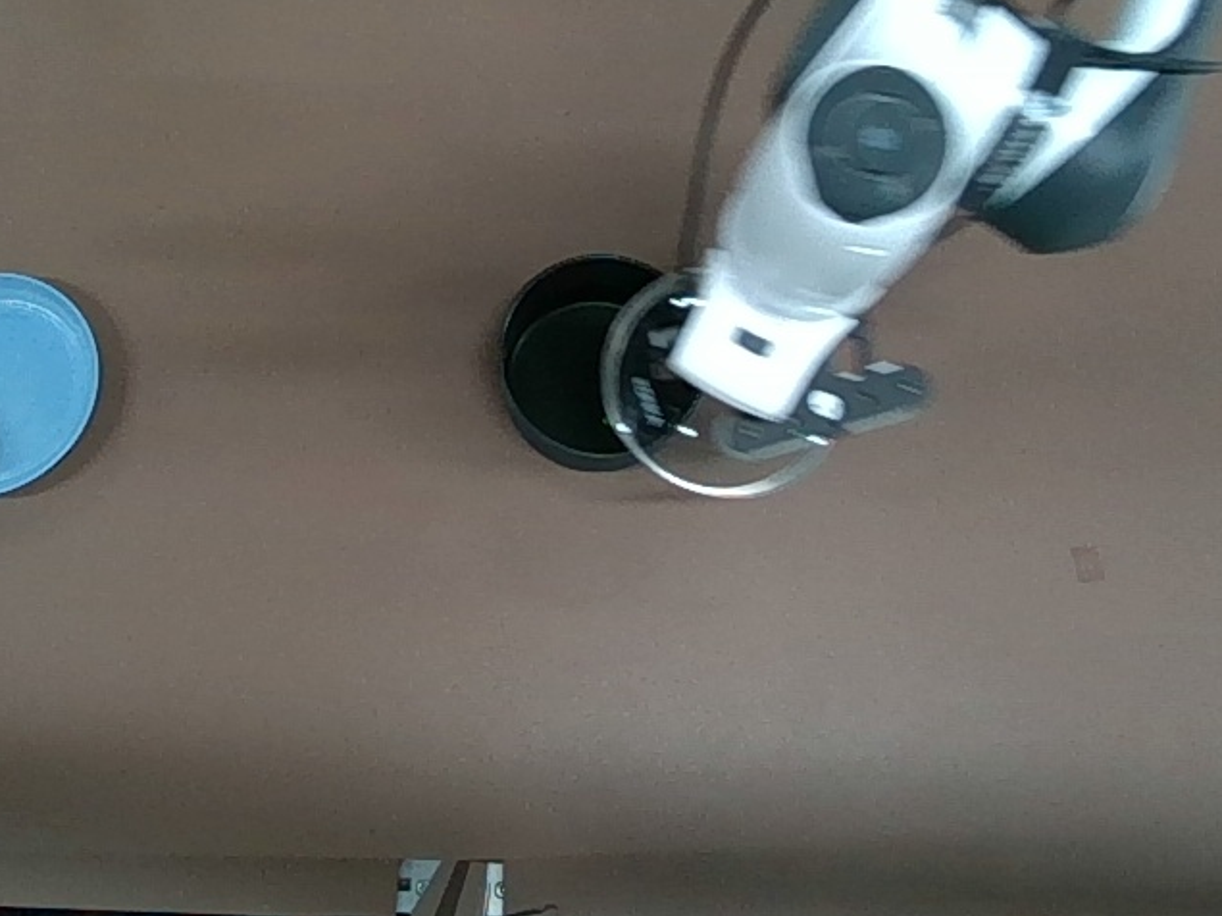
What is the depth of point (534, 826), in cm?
97.7
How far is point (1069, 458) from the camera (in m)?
1.073
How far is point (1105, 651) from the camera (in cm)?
101.7
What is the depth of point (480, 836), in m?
0.975
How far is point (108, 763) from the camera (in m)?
0.990
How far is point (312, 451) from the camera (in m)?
1.073
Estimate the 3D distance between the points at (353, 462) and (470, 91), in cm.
36.9
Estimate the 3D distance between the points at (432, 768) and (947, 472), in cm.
49.5
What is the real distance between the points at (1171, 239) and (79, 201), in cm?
99.1
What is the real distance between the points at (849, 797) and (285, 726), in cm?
44.9
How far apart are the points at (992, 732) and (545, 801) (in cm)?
36.0
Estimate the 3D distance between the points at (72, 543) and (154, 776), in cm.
20.1
